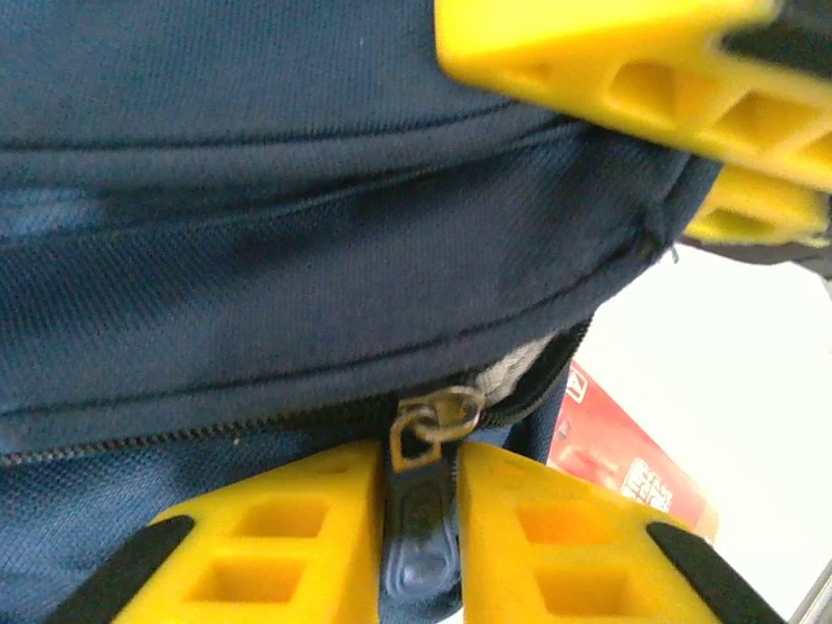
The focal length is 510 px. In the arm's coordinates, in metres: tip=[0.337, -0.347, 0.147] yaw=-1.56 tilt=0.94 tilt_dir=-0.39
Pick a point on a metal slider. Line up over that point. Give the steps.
Metal slider: at (436, 419)
Going straight down, the gripper lands at: (419, 468)
Error right in the image ≈ -0.006 m (measured in the arm's xy plane; from this camera angle, the point appears right of the landing spot)
Error up in the image ≈ 0.007 m
Image right, in the arm's axes = (cos(yaw), sin(yaw)) = (cos(-1.56), sin(-1.56)) = (0.011, -1.000)
Image up, in the arm's axes = (-sin(yaw), cos(yaw)) = (1.000, 0.011)
Move = error right × image right + error up × image up = -0.006 × (0.011, -1.000) + 0.007 × (1.000, 0.011) = (0.007, 0.006) m
Goal = tip + move = (0.337, -0.347) + (0.007, 0.006) = (0.344, -0.341) m
Distance to move = √(0.007² + 0.006²) = 0.009 m
Lined up already (within 0.02 m)? 0.009 < 0.02, so yes
